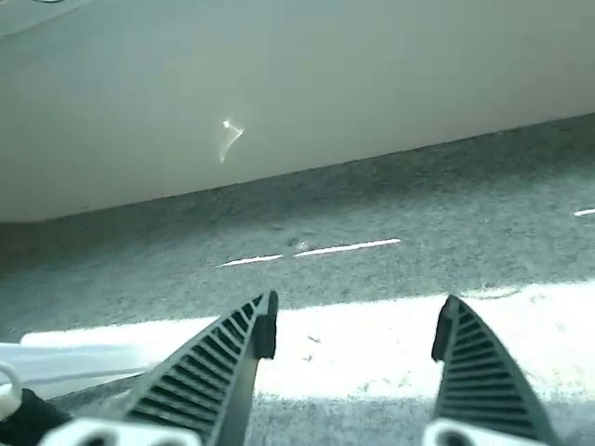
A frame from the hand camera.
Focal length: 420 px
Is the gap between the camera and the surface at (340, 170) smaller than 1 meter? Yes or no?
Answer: Yes
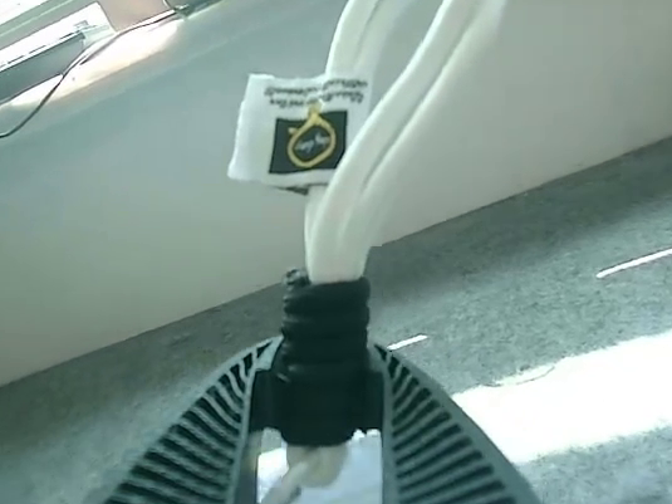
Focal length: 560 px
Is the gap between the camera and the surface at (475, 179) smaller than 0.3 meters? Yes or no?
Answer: No
